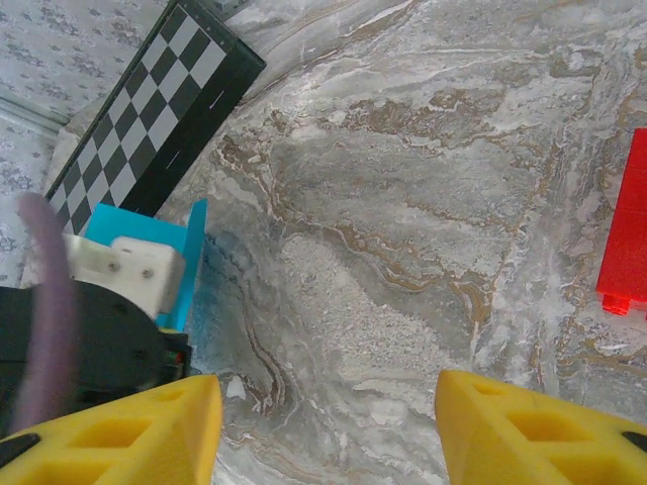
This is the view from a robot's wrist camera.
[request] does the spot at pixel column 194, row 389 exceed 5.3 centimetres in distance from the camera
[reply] yes
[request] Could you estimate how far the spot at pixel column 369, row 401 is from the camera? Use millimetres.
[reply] 248 millimetres
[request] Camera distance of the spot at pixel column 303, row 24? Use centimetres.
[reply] 38.2 centimetres
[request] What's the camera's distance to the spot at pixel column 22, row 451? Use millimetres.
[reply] 61 millimetres
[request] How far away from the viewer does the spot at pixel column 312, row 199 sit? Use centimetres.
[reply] 31.8 centimetres
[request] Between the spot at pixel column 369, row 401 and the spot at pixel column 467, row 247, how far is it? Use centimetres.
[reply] 11.4 centimetres
